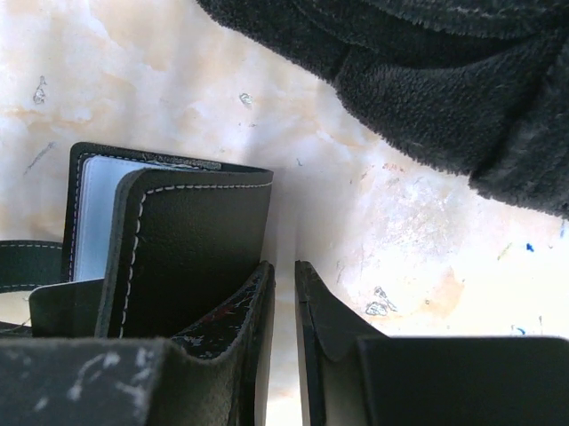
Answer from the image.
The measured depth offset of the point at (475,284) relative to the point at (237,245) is 23 millimeters.
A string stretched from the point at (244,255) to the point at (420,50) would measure 83 millimeters.
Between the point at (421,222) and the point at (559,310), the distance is 67 millimeters.
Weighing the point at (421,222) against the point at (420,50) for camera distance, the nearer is the point at (420,50).
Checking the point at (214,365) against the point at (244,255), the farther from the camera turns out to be the point at (244,255).
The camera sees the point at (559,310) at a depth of 148 millimeters.
